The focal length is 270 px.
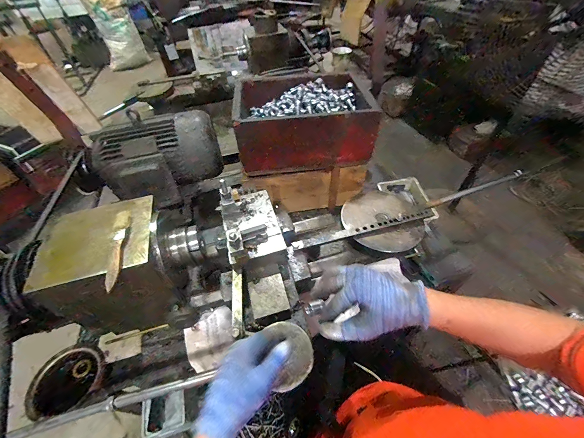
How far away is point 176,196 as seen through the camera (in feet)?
2.308

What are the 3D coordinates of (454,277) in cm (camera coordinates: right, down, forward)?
(41.7, 15.0, 68.4)

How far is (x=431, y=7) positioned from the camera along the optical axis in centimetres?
215.5

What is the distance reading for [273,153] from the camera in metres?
0.711

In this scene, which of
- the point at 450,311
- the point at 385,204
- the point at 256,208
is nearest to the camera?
the point at 450,311

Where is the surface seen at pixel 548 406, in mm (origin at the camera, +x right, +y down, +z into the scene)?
(513, 375, 531)

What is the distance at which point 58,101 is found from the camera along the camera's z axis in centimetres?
75.1

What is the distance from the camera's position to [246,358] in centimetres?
30.9

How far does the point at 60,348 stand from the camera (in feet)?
1.924

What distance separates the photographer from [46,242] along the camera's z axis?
42.5cm

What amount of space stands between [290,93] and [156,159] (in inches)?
15.89

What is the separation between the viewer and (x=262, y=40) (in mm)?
1181

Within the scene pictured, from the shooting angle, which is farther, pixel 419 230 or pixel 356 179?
pixel 356 179

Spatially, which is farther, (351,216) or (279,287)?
(351,216)

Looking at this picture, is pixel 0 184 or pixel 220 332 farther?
pixel 0 184

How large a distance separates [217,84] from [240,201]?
0.784 m

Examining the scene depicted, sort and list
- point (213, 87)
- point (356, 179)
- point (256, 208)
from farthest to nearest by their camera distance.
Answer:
1. point (213, 87)
2. point (356, 179)
3. point (256, 208)

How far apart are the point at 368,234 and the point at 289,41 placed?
1033mm

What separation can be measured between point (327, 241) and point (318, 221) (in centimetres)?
8.0

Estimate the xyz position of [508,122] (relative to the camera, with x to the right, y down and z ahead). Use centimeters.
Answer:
(62.1, -27.7, 76.3)

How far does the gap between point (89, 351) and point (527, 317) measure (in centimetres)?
77.0

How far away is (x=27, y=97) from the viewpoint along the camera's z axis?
733 millimetres

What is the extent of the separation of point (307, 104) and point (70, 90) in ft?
2.187
